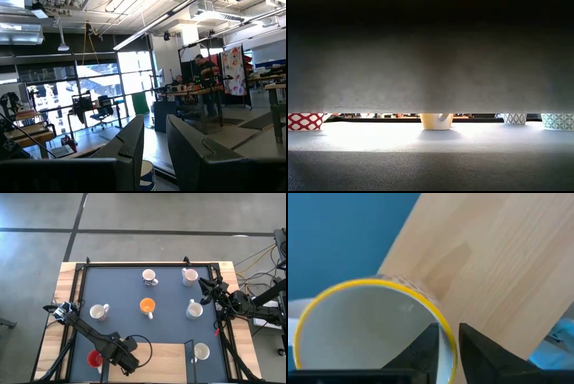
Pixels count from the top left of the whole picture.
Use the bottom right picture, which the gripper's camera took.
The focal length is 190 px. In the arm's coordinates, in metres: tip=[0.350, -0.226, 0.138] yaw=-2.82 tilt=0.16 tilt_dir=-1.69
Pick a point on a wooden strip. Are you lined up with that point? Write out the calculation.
Wooden strip: pixel (505, 267)
Where the gripper would land: (436, 299)
Offset right in the image ≈ 0.071 m
Offset up in the image ≈ 0.033 m
Image right, in the arm's axes = (cos(yaw), sin(yaw)) = (cos(-2.82), sin(-2.82)) = (-0.949, -0.316)
Image up, in the arm's axes = (-sin(yaw), cos(yaw)) = (0.316, -0.949)
Move = offset right × image right + offset up × image up = 0.071 × (-0.949, -0.316) + 0.033 × (0.316, -0.949) = (-0.057, -0.054) m
Target = tip + move = (0.350, -0.226) + (-0.057, -0.054) = (0.293, -0.280) m
Distance to move = √((-0.057)² + (-0.054)²) = 0.079 m
Lined up (within 0.02 m)? 0.079 ≥ 0.02, so no
